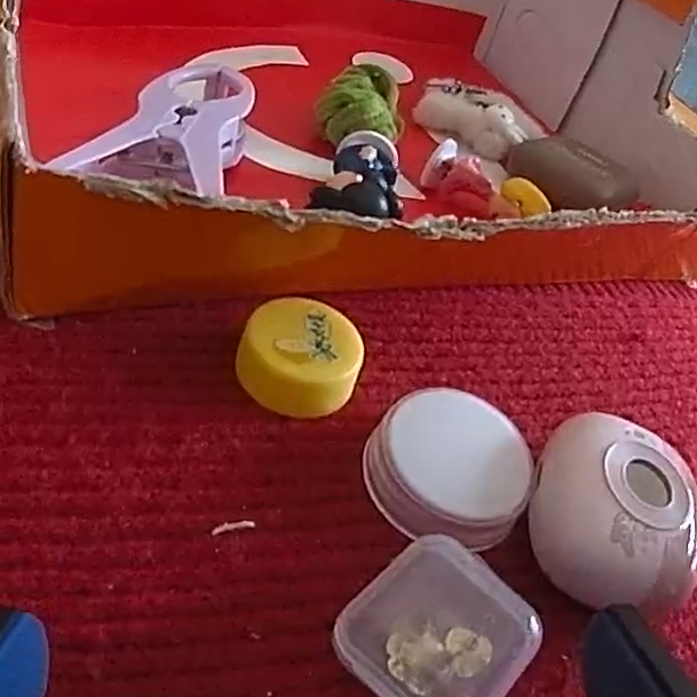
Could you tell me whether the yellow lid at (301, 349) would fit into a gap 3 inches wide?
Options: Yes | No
Yes
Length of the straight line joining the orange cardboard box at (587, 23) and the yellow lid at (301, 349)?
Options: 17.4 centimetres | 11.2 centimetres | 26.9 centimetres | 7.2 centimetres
26.9 centimetres
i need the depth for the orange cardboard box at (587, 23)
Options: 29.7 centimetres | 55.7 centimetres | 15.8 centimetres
29.7 centimetres
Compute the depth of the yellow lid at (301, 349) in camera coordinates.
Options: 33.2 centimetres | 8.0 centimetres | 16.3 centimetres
16.3 centimetres
